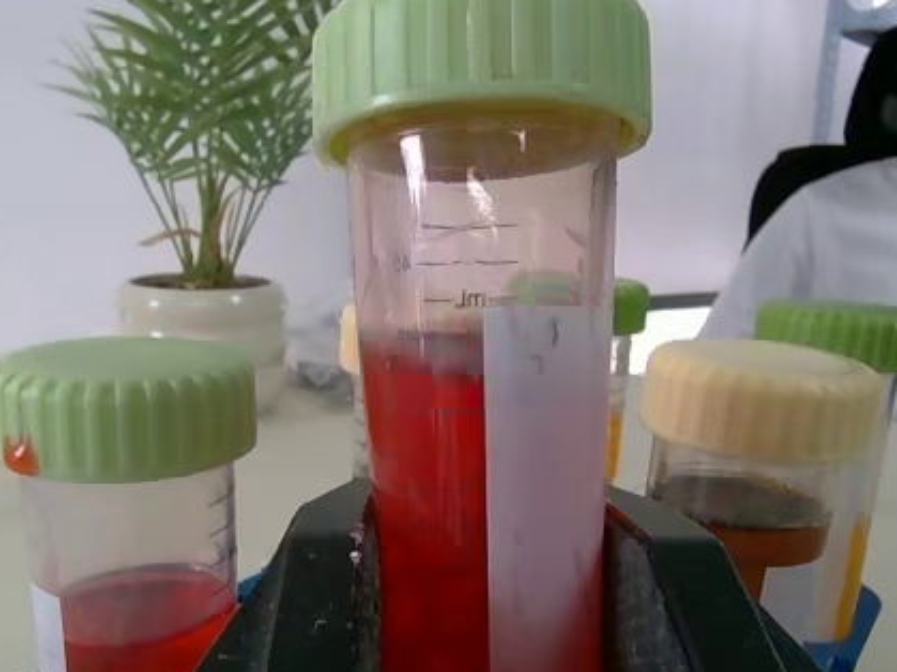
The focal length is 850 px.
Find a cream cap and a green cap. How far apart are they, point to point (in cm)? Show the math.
Cream cap: pixel (733, 399), depth ~ 14.4 cm
Green cap: pixel (120, 409), depth ~ 10.7 cm
Gap across the image ~ 9.2 cm
Depth gap = 14.4 - 10.7 = 3.7 cm
Distance = sqrt(gap across the image**2 + depth gap**2) = sqrt(9.2**2 + 3.7**2) = 9.9 cm
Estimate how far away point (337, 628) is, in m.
0.065
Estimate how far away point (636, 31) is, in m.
0.076
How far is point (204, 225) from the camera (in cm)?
48.5
